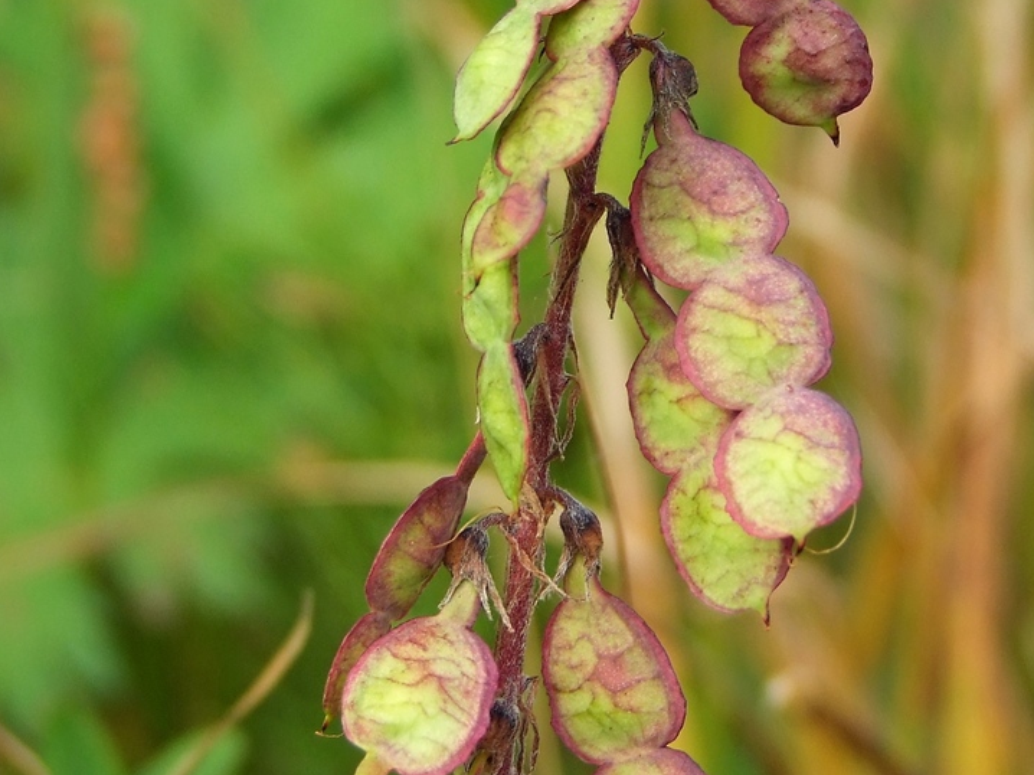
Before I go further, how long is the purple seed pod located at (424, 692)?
0.5 in
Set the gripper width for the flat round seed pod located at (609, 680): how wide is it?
0.3 in
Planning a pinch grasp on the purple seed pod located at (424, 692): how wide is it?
0.3 in
